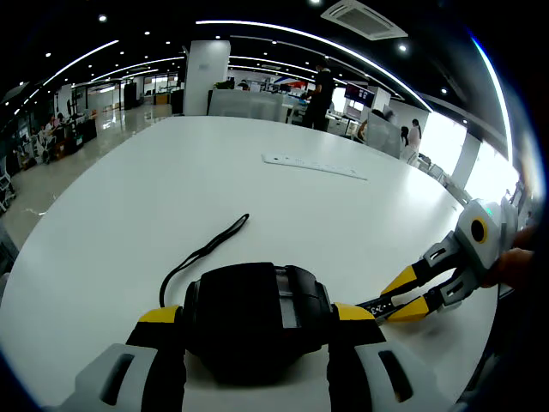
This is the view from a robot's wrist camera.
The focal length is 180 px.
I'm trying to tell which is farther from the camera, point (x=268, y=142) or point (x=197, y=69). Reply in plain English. Farther: point (x=197, y=69)
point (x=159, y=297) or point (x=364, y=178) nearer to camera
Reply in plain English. Point (x=159, y=297).
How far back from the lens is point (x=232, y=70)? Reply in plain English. I'd say 481.1 centimeters.
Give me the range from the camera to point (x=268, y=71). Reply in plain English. Close to 490.3 centimeters.
